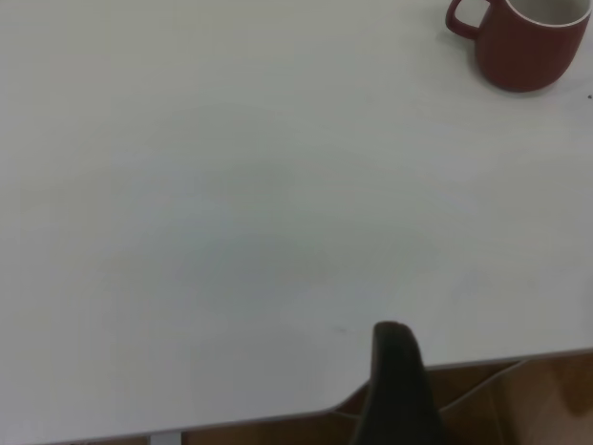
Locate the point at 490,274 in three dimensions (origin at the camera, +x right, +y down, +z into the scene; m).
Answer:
(0.165, 0.044, 0.499)

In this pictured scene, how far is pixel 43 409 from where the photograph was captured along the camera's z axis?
44.9cm

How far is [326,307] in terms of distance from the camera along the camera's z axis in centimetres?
48.5

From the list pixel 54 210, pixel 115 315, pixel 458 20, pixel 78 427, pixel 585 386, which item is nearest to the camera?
pixel 78 427

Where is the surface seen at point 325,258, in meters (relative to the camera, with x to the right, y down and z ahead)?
(0.025, 0.031, 0.505)

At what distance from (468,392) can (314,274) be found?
0.974 metres

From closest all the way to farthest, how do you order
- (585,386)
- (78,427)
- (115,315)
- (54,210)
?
(78,427) < (115,315) < (54,210) < (585,386)

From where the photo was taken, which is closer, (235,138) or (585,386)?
(235,138)

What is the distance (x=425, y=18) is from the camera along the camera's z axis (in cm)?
63.2

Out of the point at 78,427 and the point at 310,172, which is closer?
the point at 78,427

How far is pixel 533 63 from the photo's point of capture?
0.548 meters

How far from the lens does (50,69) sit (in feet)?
1.961

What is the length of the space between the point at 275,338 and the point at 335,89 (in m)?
0.261

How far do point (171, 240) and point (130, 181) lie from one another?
73 millimetres

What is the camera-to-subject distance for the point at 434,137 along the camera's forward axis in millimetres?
562

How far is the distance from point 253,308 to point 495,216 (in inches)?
9.05

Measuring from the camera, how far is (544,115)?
22.63 inches

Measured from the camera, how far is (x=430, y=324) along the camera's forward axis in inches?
18.85

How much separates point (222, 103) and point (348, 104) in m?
0.124

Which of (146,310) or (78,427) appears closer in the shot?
(78,427)

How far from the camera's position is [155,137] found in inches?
22.08

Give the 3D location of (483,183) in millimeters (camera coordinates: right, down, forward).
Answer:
(172, -36, 539)

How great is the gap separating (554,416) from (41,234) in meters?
1.206
